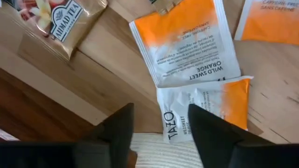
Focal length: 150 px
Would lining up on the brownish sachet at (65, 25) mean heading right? No
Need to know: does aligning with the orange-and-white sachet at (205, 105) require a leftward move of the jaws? No
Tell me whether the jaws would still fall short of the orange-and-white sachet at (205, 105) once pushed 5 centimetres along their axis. No
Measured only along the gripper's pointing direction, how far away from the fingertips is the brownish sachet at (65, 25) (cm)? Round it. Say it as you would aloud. Three centimetres
